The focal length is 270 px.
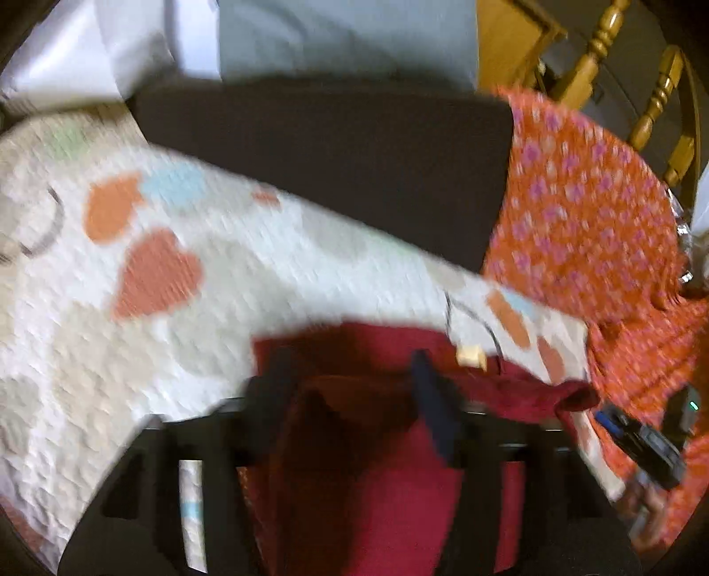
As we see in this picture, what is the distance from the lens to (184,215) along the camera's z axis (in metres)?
0.246

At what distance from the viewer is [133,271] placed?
19.2 centimetres

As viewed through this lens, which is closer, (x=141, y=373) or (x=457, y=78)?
(x=141, y=373)

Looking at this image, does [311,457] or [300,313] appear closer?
[311,457]

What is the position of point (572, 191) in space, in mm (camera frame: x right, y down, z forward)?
(334, -151, 293)

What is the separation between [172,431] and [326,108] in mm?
352

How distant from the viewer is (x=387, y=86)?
10.75 inches

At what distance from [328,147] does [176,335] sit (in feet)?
0.919

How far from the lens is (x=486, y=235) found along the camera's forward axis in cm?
38.6

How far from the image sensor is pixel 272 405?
8.4 cm

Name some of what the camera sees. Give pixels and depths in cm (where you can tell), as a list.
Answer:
- wooden railing [581, 76]
- dark red garment [367, 469]: 17.5 cm
- black cushion [337, 168]: 33.6 cm
- small tan tag [470, 354]: 29.4 cm
- grey-blue cloth [346, 40]
- orange flowered fabric [589, 213]

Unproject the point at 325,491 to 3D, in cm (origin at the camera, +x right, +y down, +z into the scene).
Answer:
(-1.8, 14.1, 15.5)

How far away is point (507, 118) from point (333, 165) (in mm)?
238

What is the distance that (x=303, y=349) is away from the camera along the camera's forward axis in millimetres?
225

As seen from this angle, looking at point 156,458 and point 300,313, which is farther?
point 300,313

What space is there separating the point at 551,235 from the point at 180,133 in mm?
606

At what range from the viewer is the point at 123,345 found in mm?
161

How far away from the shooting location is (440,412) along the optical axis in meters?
0.085
